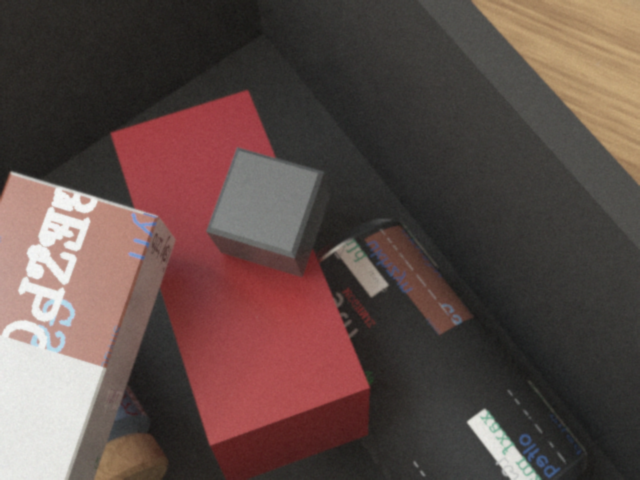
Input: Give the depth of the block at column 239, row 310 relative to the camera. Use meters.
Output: 0.311
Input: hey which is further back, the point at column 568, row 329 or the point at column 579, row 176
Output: point at column 568, row 329
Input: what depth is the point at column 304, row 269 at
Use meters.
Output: 0.314
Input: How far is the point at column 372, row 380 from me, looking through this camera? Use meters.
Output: 0.356
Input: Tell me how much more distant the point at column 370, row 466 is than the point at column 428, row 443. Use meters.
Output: 0.059
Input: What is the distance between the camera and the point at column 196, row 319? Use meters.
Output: 0.310
